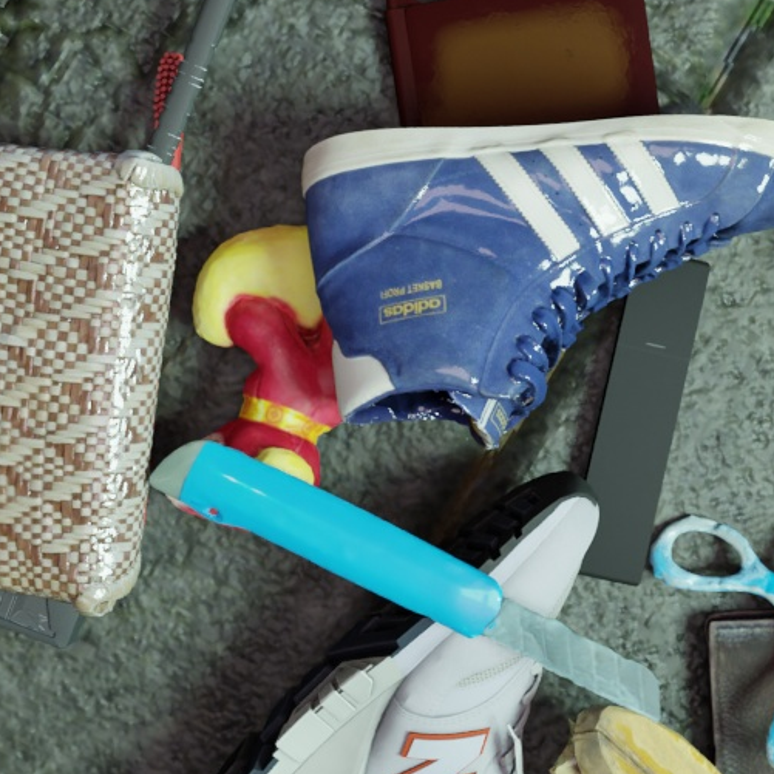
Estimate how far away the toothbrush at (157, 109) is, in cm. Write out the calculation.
Edges: (175, 51), (175, 509)
True span across the line of sight ≈ 19.9 cm
Span in pixels = 509 - 51 = 458 px
Focal length ≈ 1420 px
Depth = focal length * true span / span in pixels = 1420 * 19.9 / 458 = 61.7 cm
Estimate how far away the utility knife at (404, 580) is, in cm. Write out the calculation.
Edges: (163, 458), (658, 689)
True span across the line of sight ≈ 21.0 cm
Span in pixels = sqrt((658 - 163)^2 + (689 - 458)^2) = 546 px
Depth = focal length * true span / span in pixels = 1420 * 21.0 / 546 = 54.6 cm
